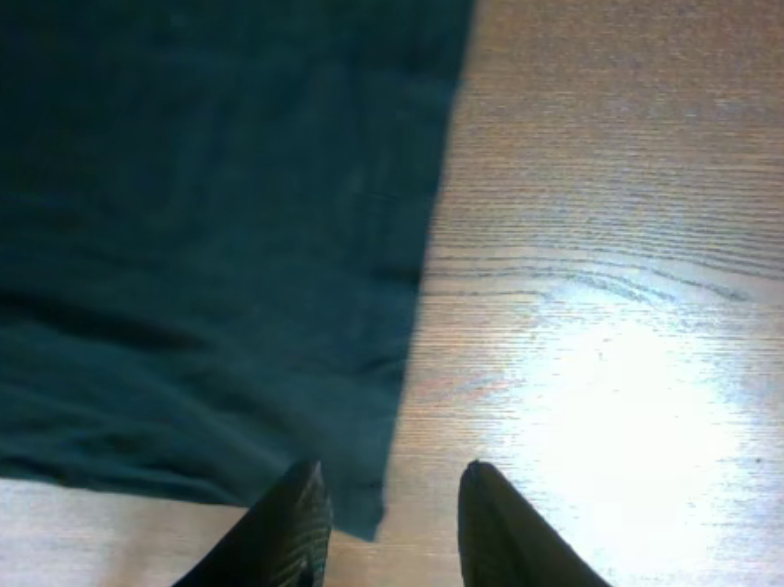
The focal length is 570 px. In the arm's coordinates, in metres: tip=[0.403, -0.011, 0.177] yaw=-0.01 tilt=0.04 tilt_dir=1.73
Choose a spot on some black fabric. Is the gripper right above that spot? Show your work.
Black fabric: pixel (140, 140)
Spot straight below the gripper: (396, 203)
Gap right in the picture ≈ -0.116 m
Gap up in the picture ≈ 0.030 m
Picture right, in the arm's axes = (cos(yaw), sin(yaw)) = (cos(-0.01), sin(-0.01)) = (1.000, -0.010)
Picture up, in the arm's axes = (-sin(yaw), cos(yaw)) = (0.010, 1.000)
Move = gap right × picture right + gap up × picture up = -0.116 × (1.000, -0.010) + 0.030 × (0.010, 1.000) = (-0.116, 0.031) m
Goal = tip + move = (0.403, -0.011) + (-0.116, 0.031) = (0.287, 0.020) m
Distance to move = √((-0.116)² + 0.031²) = 0.120 m
Lined up (within 0.02 m)? 0.120 ≥ 0.02, so no
